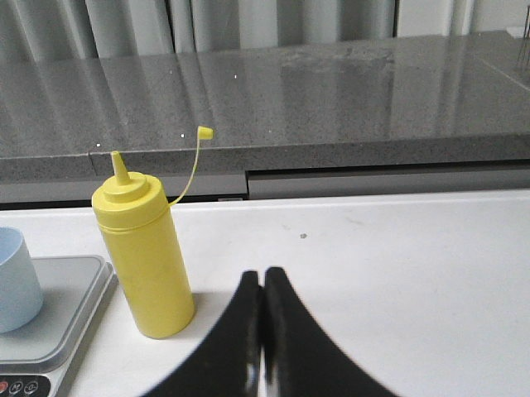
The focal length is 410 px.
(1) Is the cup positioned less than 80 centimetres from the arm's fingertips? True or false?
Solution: True.
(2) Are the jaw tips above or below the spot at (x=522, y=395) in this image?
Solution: Above.
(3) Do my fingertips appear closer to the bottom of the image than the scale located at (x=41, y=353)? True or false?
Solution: False.
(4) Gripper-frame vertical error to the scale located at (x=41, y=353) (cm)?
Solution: 20.1 centimetres down.
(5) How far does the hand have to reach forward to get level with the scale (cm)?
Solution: 19.9 centimetres.
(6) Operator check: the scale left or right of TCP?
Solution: Left.
